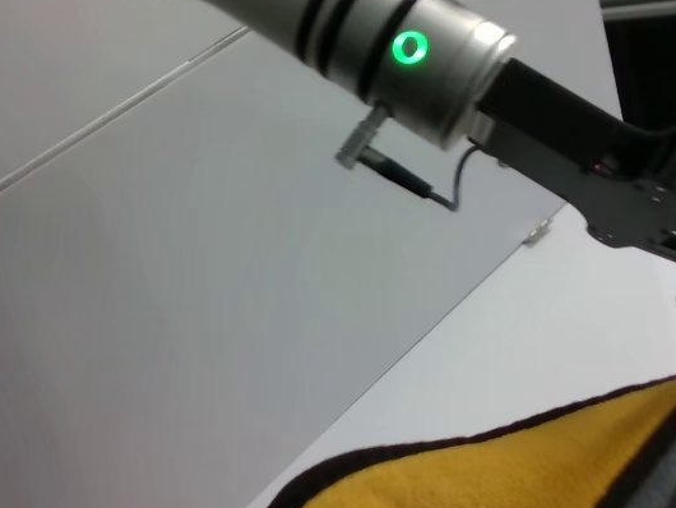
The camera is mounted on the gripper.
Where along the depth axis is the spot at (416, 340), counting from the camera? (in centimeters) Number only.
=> 81.5
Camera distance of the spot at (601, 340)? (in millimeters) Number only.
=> 740
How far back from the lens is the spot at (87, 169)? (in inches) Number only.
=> 21.2
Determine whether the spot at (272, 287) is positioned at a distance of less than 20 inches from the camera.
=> No.
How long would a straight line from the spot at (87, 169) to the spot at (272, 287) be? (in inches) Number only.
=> 7.8
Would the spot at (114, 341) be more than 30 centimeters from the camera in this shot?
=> Yes.
